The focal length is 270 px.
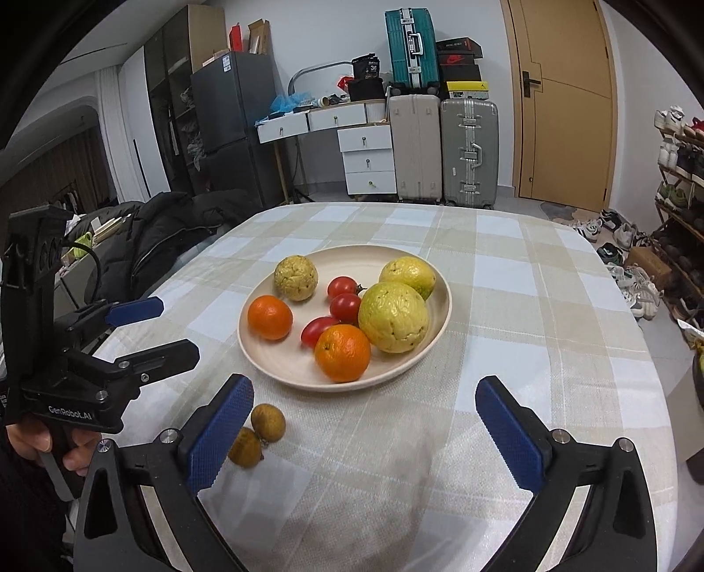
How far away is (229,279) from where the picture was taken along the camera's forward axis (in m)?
0.354

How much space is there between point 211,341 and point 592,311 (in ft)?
1.362

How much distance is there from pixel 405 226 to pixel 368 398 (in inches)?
12.02

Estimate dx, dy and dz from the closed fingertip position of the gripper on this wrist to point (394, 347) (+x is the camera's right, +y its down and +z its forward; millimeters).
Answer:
(20, -6, 61)

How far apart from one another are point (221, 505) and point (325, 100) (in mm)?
2136

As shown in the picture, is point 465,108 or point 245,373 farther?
point 465,108

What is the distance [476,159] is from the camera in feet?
4.406

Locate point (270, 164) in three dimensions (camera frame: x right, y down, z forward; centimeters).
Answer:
(-81.1, -120.7, 201.0)

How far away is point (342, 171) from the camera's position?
7.032 feet

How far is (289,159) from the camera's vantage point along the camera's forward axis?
219.2 cm

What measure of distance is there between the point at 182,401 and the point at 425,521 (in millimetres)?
219

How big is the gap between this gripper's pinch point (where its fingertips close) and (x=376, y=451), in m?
0.063

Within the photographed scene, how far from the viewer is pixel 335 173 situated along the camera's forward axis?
217.7 cm

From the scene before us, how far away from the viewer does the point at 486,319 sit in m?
0.235

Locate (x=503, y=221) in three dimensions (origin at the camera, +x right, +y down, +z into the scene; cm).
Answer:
(23.8, -14.2, 40.4)

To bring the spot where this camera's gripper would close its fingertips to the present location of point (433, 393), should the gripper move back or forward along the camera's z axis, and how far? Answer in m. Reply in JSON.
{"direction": "forward", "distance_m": 0.055}

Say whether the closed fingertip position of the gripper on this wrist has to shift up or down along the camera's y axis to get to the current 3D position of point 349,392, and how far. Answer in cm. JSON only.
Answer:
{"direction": "down", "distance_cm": 2.9}

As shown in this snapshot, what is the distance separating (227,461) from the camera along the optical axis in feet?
0.495

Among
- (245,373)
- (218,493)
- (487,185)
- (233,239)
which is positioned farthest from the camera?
(487,185)

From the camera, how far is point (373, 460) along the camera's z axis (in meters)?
0.150

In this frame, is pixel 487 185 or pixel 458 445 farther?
pixel 487 185

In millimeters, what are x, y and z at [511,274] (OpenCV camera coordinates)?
(174, -35, 285)

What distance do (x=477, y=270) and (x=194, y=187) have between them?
3.182m

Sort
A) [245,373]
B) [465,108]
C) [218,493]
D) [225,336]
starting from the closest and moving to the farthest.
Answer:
[218,493] < [245,373] < [225,336] < [465,108]

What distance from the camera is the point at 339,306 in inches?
9.05

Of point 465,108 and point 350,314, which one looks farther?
point 465,108

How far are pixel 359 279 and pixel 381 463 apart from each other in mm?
197
